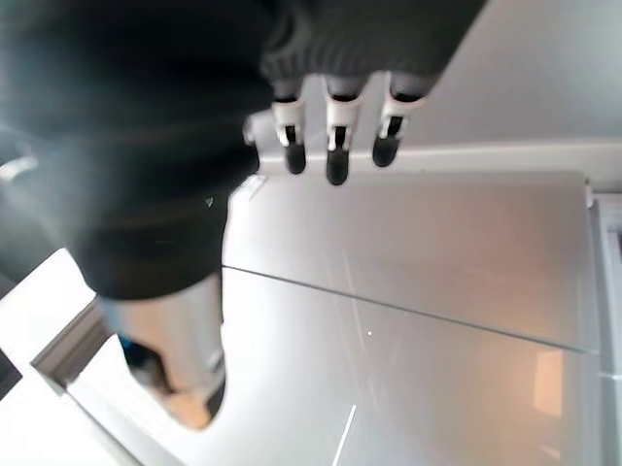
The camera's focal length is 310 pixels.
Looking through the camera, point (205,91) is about 2.0 inches away.
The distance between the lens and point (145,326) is 2.9 inches.
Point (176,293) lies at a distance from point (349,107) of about 5.2 inches.
